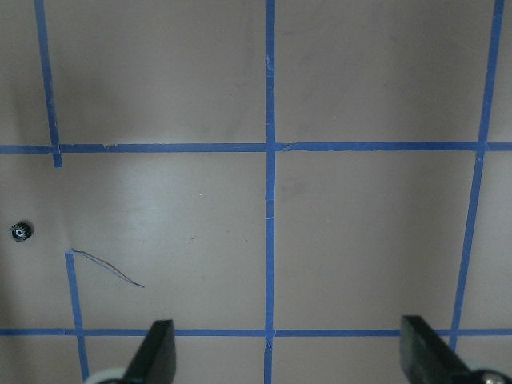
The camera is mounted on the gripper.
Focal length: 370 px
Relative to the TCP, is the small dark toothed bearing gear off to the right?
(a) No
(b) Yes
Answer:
(a) No
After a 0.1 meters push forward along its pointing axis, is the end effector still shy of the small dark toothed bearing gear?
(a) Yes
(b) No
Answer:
(a) Yes
